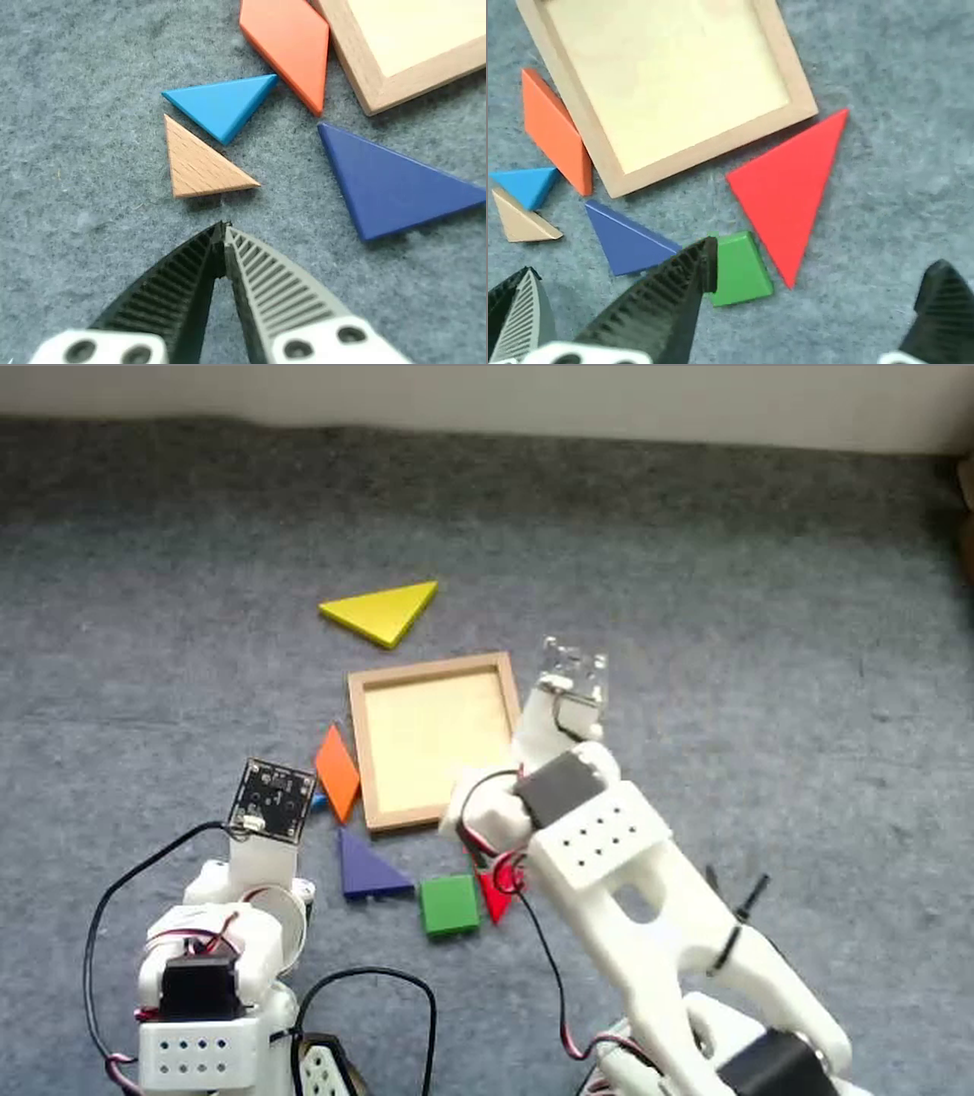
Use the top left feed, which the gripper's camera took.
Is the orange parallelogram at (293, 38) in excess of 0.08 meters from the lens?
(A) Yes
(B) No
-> A
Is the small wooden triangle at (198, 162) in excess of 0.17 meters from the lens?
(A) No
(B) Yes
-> A
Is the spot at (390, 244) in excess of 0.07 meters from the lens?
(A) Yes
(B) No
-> A
